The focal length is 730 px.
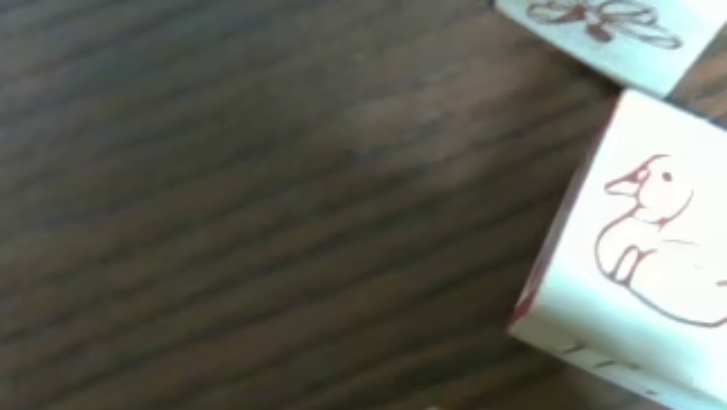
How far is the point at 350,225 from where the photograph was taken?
0.374 ft

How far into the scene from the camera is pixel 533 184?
113 mm

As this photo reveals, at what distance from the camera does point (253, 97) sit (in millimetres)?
121

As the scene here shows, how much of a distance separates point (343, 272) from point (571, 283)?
4.2 centimetres

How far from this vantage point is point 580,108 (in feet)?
0.380

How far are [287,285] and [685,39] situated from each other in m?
0.067

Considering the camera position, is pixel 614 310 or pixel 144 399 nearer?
pixel 614 310

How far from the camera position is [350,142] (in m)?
0.117

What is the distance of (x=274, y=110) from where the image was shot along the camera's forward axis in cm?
12.0

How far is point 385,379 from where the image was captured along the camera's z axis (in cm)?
10.7

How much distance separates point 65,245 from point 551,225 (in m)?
0.074

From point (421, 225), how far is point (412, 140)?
1.4 centimetres

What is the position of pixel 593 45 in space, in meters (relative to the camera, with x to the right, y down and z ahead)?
(0.035, -0.024, 0.110)

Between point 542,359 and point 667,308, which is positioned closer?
point 667,308

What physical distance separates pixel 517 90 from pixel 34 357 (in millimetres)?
83

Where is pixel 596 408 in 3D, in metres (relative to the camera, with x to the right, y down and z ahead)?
(0.035, 0.030, 0.103)

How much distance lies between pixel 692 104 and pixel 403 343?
0.061 metres

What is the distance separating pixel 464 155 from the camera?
11.5 cm

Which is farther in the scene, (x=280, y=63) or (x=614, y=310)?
(x=280, y=63)

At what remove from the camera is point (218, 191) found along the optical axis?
0.117m

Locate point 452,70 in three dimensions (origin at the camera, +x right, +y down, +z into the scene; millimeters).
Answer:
(15, -22, 119)
